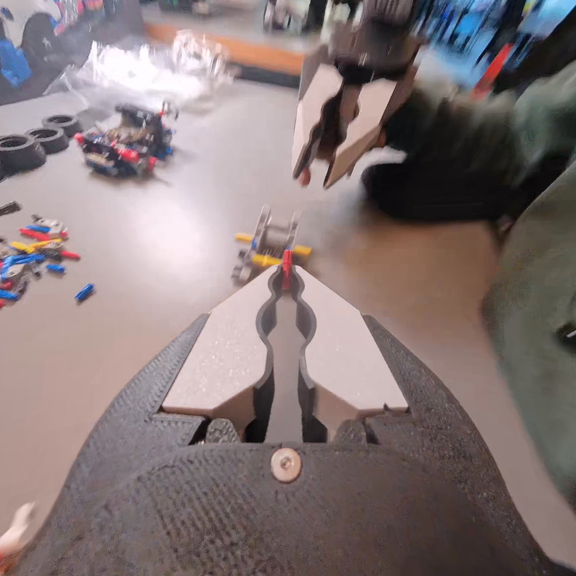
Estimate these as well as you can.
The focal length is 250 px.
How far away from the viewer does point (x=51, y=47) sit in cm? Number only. 40.2
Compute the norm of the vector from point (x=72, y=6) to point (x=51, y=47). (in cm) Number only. 7.2
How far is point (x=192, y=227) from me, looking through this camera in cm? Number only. 26.7
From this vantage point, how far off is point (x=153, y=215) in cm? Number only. 27.2
